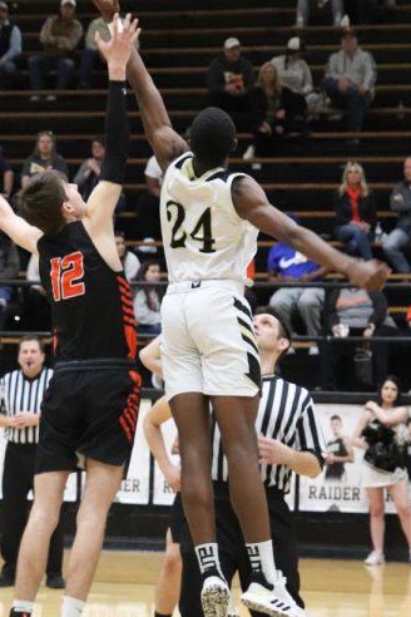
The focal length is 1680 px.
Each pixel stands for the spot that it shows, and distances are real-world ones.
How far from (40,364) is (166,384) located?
6090 mm

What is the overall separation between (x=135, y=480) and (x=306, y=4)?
7.86 metres

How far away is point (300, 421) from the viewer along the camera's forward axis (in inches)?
289

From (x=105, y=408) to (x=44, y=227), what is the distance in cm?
81

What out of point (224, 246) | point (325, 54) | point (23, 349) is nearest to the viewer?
point (224, 246)

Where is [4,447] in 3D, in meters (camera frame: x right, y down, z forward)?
(-1.77, 1.22, 14.68)

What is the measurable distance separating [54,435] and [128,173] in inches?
456

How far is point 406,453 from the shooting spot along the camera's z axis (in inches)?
554

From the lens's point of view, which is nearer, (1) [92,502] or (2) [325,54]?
(1) [92,502]

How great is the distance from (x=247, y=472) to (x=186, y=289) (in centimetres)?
76

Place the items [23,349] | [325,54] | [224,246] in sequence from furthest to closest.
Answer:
[325,54], [23,349], [224,246]

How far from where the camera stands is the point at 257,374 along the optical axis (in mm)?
6614

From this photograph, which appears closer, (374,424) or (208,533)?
(208,533)

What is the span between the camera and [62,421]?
7274mm

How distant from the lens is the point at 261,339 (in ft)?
24.1

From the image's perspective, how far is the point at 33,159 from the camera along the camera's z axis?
17.0 m

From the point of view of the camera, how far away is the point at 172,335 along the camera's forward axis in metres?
6.60

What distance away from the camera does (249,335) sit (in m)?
6.56

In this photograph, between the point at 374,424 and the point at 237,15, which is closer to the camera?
the point at 374,424

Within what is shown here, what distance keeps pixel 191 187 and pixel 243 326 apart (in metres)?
0.58

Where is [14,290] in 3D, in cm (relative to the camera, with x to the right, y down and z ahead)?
(-180, -17, 1582)

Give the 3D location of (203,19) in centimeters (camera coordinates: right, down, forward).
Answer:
(-3, -368, 2160)

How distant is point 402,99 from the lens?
19688 mm
